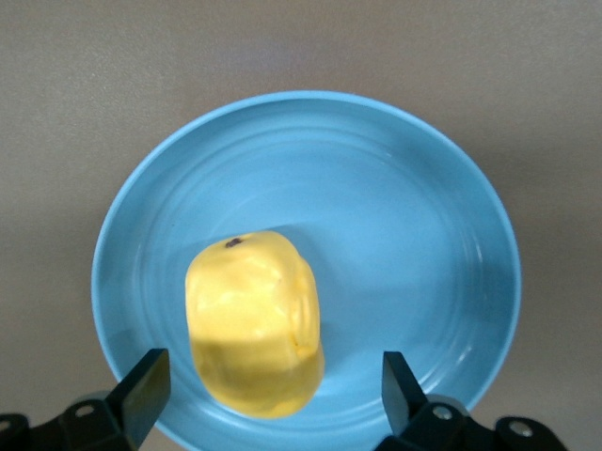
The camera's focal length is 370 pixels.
How far ahead of your fingertips is the plate at (398,223), counting only the way the gripper faces?
(A) 0.021 meters
(B) 0.034 meters
A
How far is the plate at (398,223) from the tool's pointing line, up or down, in the wrist camera image?
(A) up by 0.060 meters
(B) down by 0.060 meters
A
how much do we shift the wrist sideways to center the fingers on the plate at (398,223)
(A) left by 0.057 meters
(B) right by 0.057 meters
B
